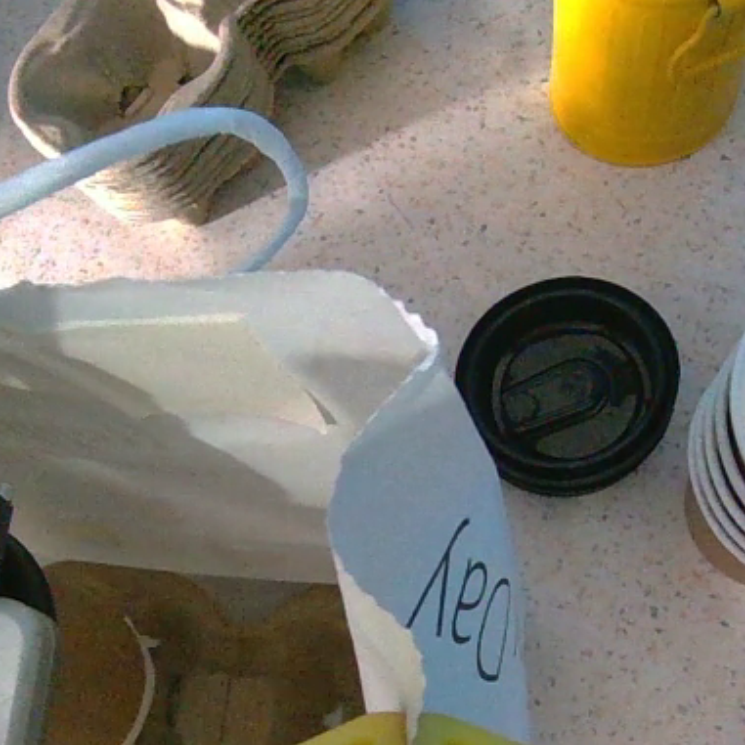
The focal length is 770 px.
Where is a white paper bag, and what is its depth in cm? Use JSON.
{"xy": [155, 425], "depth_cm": 19.4}
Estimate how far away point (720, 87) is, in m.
0.333
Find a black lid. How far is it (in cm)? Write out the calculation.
Position in the image: (569, 370)
Endpoints: (528, 285), (620, 475)
Size in the image = √((620 − 528)² + (475 − 285)²) = 211 px
Actual size ≈ 9.0 cm
Distance = focal length × actual size ÷ size in the image = 770 × 9.0 ÷ 211 = 32.8 cm
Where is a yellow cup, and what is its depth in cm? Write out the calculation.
Position in the image: (648, 73)
Endpoints: (552, 78), (744, 78)
Size in the image = 744 − 552 = 192 px
Actual size ≈ 8.5 cm
Distance = focal length × actual size ÷ size in the image = 770 × 8.5 ÷ 192 = 34.1 cm
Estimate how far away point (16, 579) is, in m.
0.204
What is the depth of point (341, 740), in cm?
8.1
